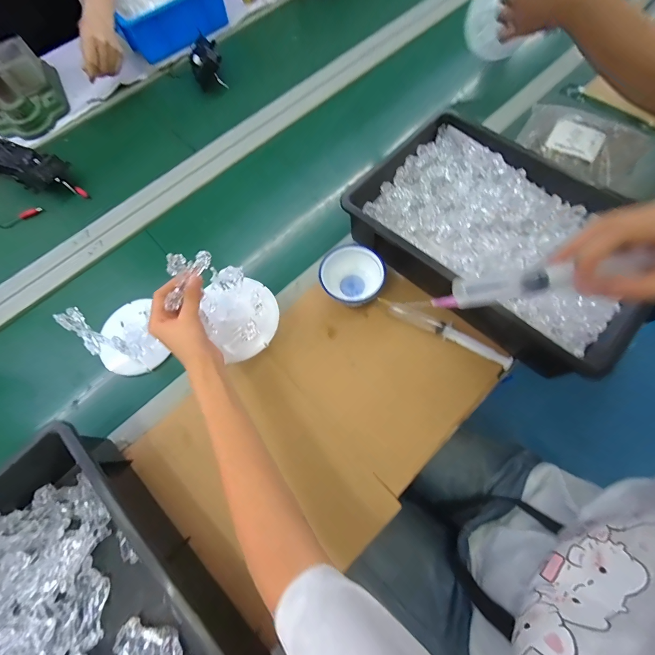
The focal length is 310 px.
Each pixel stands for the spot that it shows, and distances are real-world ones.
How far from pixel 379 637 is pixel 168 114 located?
1084mm

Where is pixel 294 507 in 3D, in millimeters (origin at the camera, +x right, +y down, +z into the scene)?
(-33, 177, 307)

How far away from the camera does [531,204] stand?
0.499m

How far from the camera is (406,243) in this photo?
1.435 ft

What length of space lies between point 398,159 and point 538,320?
1.115 feet

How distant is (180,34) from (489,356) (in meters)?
1.077

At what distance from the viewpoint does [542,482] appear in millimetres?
466

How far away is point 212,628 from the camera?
30.0 centimetres

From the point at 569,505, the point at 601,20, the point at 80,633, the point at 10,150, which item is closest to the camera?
the point at 80,633

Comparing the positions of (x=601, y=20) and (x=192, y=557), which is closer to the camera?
(x=192, y=557)

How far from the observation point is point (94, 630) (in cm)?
35.7

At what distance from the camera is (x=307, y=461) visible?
42.0 cm

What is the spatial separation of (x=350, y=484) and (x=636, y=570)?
0.885 ft

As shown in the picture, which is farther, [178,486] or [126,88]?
[126,88]

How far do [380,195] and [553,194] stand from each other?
269 millimetres

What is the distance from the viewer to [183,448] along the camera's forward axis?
44.9 cm

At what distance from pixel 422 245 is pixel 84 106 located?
88.5 centimetres

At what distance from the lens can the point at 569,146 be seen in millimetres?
526

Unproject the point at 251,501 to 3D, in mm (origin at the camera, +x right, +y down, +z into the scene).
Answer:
(-71, 163, 294)

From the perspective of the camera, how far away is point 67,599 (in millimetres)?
371

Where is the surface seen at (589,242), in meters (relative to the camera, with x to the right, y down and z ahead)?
(0.193, -0.063, 0.230)

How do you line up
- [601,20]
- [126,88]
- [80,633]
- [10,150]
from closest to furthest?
1. [80,633]
2. [601,20]
3. [10,150]
4. [126,88]

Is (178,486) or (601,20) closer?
(178,486)
